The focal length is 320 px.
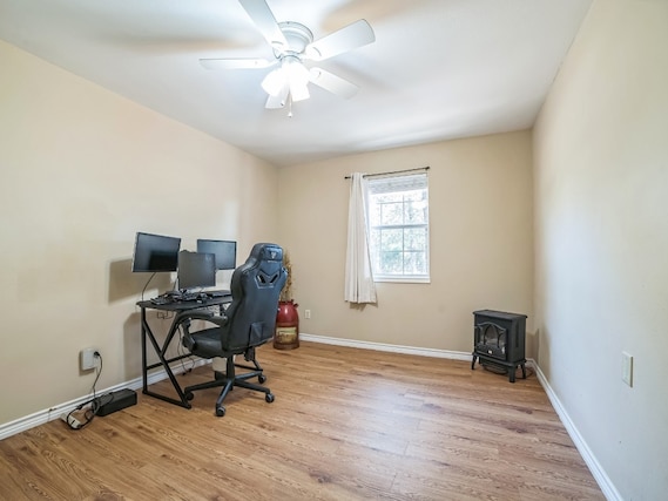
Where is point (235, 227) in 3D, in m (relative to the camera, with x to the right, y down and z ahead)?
(-1.21, -0.29, 3.79)

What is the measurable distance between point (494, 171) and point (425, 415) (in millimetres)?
2593

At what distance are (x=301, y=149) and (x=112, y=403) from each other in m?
3.15

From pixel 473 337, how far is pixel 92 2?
158 inches

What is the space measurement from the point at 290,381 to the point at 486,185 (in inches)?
113

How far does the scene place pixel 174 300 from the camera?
2.56 m

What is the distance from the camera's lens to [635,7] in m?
1.32

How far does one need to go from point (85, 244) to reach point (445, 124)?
3.38m

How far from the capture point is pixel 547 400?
2.54 meters

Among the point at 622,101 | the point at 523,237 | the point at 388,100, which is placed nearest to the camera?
the point at 622,101

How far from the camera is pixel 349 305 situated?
411cm

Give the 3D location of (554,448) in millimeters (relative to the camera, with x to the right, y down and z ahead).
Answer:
(1276, 1153, 1900)

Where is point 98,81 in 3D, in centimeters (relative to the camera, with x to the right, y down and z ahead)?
(-182, -130, 234)

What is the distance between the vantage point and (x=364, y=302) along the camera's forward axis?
3964 millimetres

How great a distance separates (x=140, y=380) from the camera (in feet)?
8.80

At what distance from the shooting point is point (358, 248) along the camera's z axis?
3.97 meters

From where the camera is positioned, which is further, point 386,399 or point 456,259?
point 456,259

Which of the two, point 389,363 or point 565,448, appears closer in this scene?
point 565,448

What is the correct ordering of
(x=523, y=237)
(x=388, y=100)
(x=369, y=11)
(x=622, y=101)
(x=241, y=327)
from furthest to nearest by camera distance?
1. (x=523, y=237)
2. (x=388, y=100)
3. (x=241, y=327)
4. (x=369, y=11)
5. (x=622, y=101)

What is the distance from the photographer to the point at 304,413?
2283 mm

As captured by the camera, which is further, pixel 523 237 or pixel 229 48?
pixel 523 237

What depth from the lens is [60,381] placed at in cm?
215

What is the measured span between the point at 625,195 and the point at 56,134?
10.9ft
